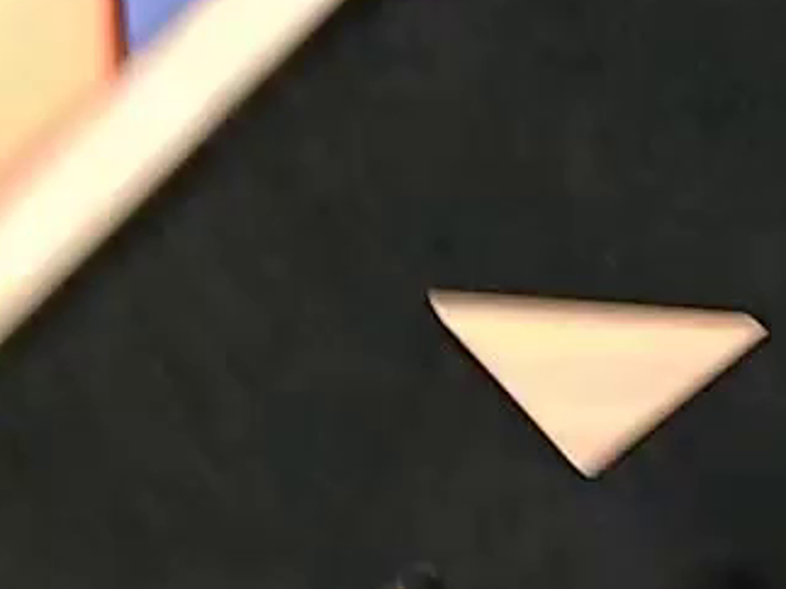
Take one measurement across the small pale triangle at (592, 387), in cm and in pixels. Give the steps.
Actual span ~ 2.9 cm
Opposite edges: (586, 475), (599, 303)
Apparent span = sqrt((599 - 586)**2 + (475 - 303)**2) = 172 px
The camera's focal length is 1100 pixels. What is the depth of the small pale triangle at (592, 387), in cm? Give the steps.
Depth = focal length * actual span / apparent span = 1100 * 2.9 / 172 = 18.5 cm
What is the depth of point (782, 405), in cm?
18.1
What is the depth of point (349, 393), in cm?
17.1
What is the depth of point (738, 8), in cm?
15.5
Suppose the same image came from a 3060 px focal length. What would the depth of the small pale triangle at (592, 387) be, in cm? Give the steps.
Depth = focal length * actual span / apparent span = 3060 * 2.9 / 172 = 51.6 cm
